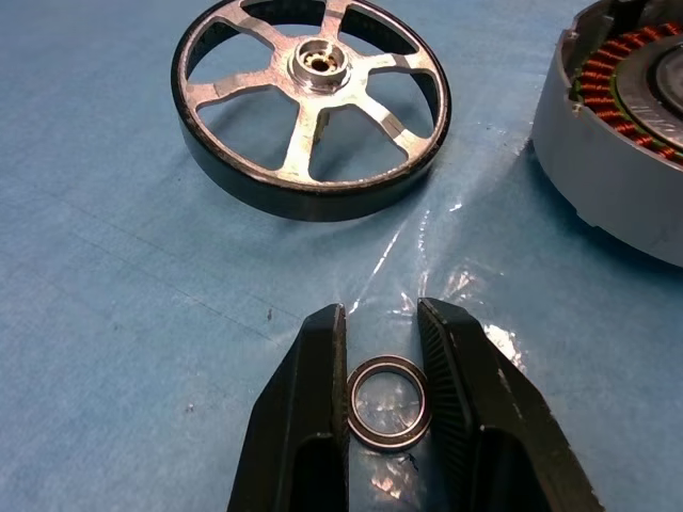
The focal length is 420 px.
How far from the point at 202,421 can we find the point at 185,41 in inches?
4.13

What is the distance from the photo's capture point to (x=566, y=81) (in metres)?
0.104

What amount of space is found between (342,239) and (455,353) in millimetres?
54

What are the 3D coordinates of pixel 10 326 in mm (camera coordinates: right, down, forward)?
(-88, 17, 111)

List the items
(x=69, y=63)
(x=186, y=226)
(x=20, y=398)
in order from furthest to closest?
(x=69, y=63) → (x=186, y=226) → (x=20, y=398)

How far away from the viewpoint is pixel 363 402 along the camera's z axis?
9.7cm

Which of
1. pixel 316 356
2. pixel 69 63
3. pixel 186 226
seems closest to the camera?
pixel 316 356

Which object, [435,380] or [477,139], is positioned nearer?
[435,380]

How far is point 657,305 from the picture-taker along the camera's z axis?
105mm

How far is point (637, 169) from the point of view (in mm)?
90

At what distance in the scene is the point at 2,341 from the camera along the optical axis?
0.354 ft

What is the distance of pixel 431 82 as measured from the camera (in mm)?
135

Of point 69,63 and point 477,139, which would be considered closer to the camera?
point 477,139

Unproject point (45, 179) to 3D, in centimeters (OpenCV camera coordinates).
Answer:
(-10.2, -2.8, 14.2)

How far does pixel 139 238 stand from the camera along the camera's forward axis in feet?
0.410

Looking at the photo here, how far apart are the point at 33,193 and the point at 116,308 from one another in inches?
2.45

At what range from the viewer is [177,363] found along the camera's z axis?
0.335 ft

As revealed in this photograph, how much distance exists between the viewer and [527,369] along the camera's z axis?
9.8 centimetres

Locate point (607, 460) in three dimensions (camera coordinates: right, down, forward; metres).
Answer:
(0.055, 0.042, 0.088)

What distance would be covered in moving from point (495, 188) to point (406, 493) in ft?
0.294

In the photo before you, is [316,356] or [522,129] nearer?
[316,356]

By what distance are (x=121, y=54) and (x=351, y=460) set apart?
0.634 ft

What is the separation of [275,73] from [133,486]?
0.359 feet
